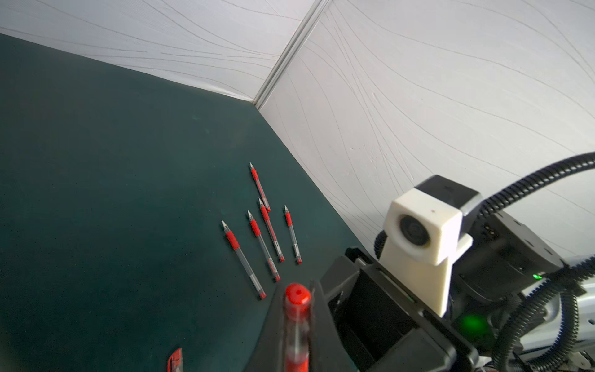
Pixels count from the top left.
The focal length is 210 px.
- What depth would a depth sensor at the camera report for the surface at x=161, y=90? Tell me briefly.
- The distance between the lens and the surface at x=161, y=90 is 0.477 m.
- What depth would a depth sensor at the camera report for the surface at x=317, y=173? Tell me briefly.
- The distance between the lens and the surface at x=317, y=173 is 0.743 m.
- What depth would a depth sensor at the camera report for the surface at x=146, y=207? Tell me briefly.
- The distance between the lens and the surface at x=146, y=207 is 0.290 m.
